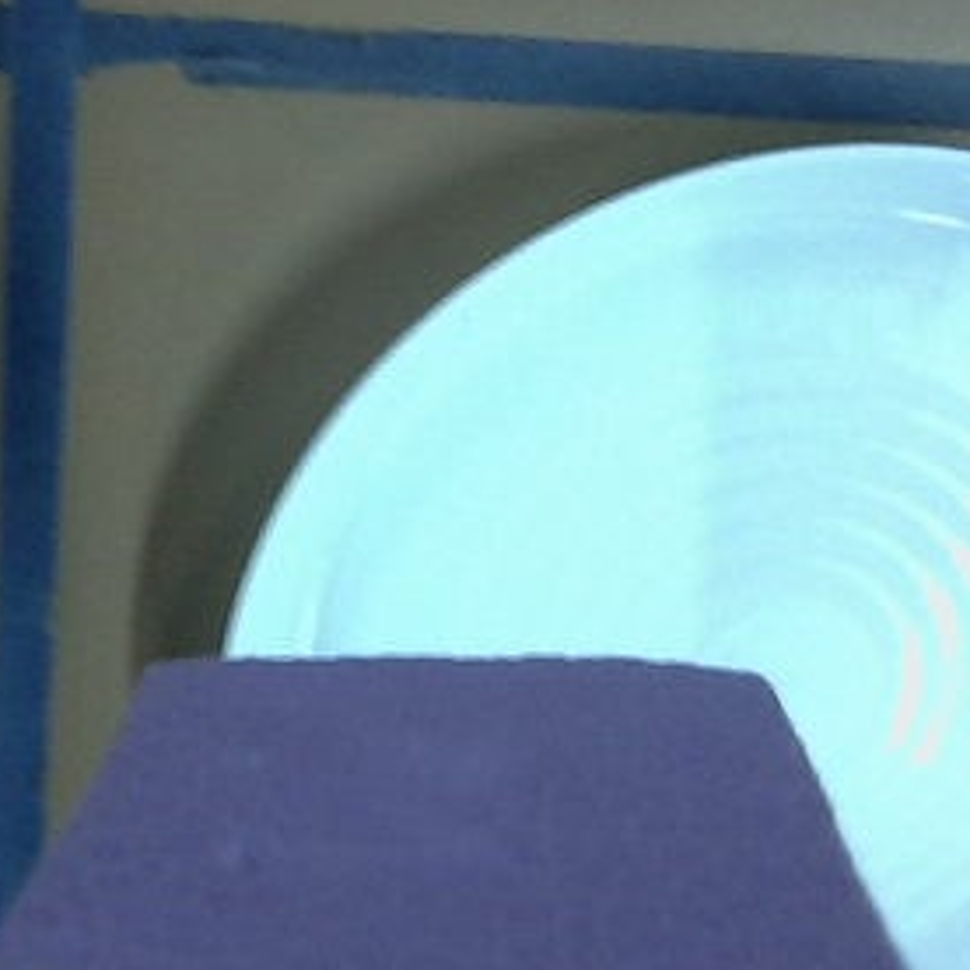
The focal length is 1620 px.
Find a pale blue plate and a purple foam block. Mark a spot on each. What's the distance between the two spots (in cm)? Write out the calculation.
Pale blue plate: at (824, 586), depth ≈ 26.7 cm
Purple foam block: at (446, 929), depth ≈ 11.1 cm
Gap across the image ≈ 7.4 cm
Depth gap = 26.7 - 11.1 = 15.6 cm
Distance = √(gap across the image² + depth gap²) = √(7.4² + 15.6²) = 17.3 cm
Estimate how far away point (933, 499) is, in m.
0.264
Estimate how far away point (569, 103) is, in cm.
24.8
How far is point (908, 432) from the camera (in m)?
0.261
